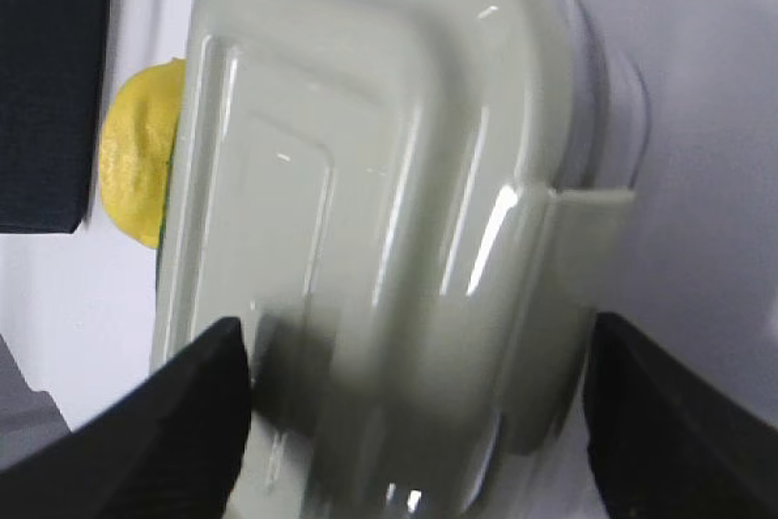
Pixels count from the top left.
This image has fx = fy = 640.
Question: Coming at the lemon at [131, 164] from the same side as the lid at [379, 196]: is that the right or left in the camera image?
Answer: Right.

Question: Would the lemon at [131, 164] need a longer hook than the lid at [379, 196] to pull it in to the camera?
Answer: Yes.

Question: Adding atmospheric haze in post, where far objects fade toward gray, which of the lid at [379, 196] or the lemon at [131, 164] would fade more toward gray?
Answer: The lemon.

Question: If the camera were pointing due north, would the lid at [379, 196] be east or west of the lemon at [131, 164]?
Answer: East.

